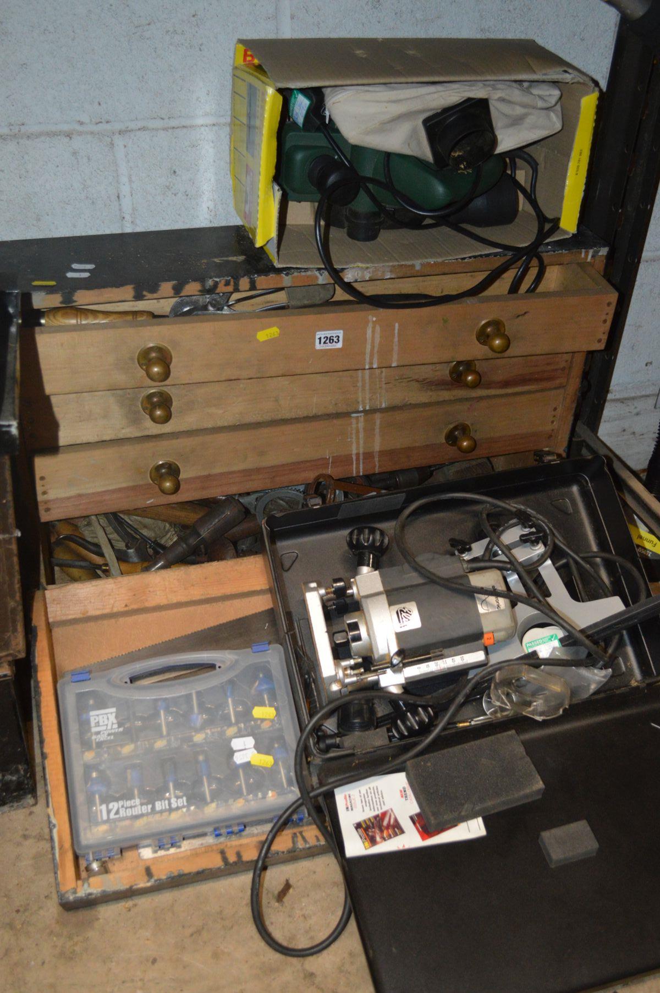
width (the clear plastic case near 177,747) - 23.2 cm
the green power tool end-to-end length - 24.6 cm
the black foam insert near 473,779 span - 11.0 cm
